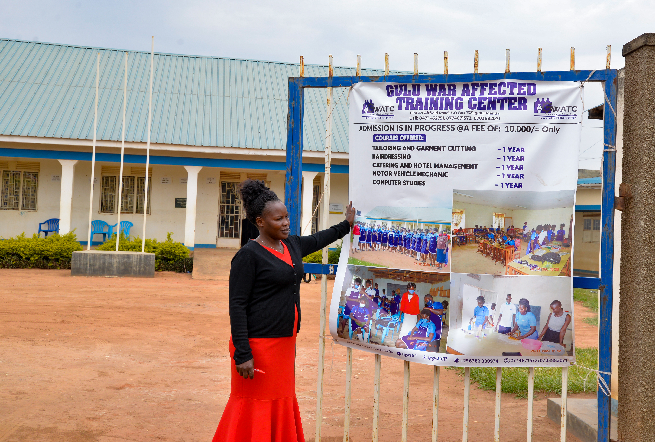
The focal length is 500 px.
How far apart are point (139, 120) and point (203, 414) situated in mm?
12804

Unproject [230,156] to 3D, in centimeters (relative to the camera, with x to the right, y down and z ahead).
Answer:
(-293, -193, 1516)

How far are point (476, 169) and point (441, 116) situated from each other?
36cm

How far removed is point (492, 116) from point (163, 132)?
44.0 feet

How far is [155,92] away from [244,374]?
50.9 feet

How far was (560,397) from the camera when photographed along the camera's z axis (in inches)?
176

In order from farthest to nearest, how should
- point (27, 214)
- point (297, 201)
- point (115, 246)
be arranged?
point (27, 214) > point (115, 246) > point (297, 201)

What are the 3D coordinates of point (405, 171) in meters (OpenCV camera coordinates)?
(0.45, -0.29, 2.91)

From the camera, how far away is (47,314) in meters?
7.97

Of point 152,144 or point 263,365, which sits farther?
point 152,144

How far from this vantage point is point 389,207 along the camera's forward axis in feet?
9.68

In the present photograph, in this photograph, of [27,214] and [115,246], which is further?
[27,214]

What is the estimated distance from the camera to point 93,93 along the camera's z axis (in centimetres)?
1603

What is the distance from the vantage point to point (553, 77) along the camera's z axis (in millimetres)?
2756

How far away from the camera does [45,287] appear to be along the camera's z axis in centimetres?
1045

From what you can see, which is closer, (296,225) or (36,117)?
(296,225)

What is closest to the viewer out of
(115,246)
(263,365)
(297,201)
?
(263,365)

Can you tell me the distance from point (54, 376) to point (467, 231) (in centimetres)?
441

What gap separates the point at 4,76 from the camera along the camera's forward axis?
627 inches

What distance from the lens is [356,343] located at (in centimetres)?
303

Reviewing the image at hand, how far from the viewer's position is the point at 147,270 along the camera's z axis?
40.9 feet

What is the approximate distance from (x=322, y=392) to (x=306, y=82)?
2527 mm

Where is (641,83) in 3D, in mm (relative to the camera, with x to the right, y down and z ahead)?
(1610, -709, 2588)
